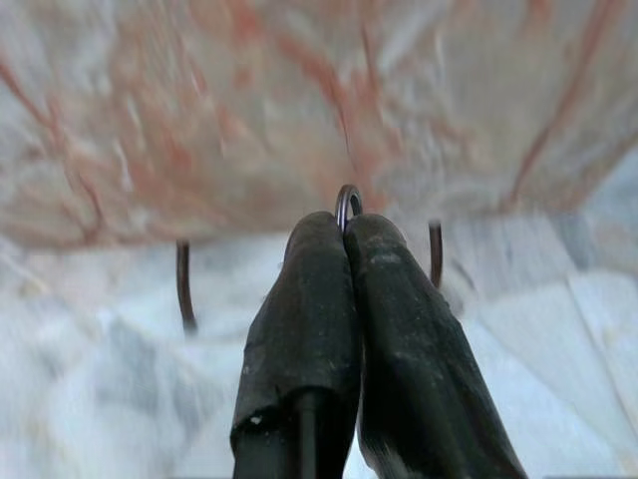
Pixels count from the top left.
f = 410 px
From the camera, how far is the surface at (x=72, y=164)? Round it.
46 centimetres

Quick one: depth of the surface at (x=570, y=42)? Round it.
41 centimetres

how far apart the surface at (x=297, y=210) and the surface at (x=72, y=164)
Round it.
28 centimetres

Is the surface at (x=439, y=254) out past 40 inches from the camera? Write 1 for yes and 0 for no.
0

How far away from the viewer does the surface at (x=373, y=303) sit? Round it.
6 centimetres

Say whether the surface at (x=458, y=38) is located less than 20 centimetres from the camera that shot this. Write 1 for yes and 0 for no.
0

